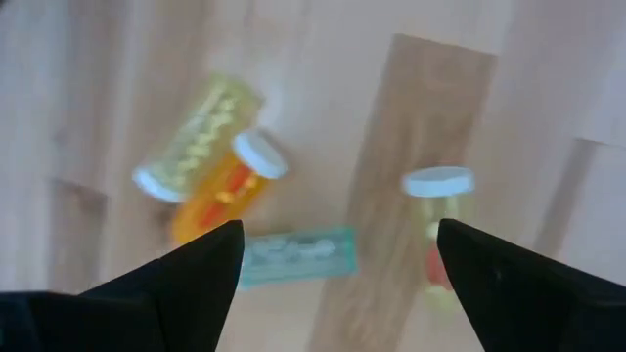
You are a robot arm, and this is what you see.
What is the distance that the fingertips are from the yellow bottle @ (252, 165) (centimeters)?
5.2cm
